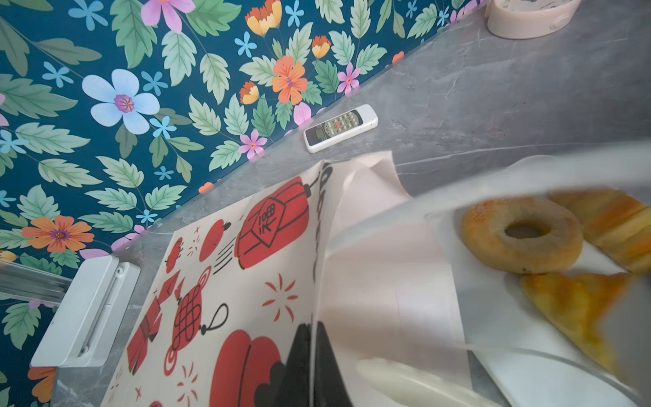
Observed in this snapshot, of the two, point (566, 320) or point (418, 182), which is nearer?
point (566, 320)

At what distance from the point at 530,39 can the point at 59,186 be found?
827mm

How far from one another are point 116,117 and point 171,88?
89 mm

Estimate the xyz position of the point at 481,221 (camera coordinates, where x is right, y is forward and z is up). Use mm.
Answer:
(178, 239, -15)

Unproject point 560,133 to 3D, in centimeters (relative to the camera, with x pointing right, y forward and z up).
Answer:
(32.8, 30.0, 9.1)

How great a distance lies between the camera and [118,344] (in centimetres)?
33.8

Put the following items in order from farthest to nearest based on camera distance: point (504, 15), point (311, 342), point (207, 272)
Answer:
1. point (504, 15)
2. point (207, 272)
3. point (311, 342)

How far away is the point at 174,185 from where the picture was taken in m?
0.448

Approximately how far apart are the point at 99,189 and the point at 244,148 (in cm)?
25.4

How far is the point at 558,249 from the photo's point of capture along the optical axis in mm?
210

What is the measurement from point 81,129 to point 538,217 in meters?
0.587

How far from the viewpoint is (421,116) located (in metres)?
0.388

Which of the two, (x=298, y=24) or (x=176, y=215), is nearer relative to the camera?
(x=298, y=24)

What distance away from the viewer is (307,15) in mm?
383

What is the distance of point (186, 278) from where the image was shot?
20.0 centimetres

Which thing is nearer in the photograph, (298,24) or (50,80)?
(50,80)

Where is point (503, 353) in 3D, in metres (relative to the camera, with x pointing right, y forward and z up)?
(0.176, 0.209, -0.127)

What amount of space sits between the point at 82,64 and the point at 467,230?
1.677 ft

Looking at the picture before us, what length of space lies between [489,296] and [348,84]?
1.436 feet

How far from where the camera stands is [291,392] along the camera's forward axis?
0.060 metres

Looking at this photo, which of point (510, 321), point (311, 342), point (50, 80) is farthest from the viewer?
point (50, 80)

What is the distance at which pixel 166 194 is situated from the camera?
17.80 inches

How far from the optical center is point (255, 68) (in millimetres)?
394
